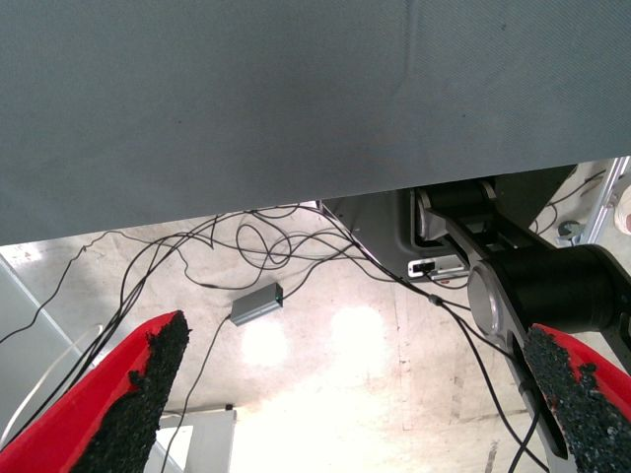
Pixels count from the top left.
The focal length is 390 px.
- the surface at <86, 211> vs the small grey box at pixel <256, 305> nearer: The surface at <86, 211>
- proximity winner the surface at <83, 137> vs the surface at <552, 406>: The surface at <552, 406>
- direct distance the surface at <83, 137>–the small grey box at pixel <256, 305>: 122 centimeters
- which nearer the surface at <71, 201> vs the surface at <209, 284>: The surface at <71, 201>
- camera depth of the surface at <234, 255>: 135 centimeters
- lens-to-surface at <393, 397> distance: 195 centimeters
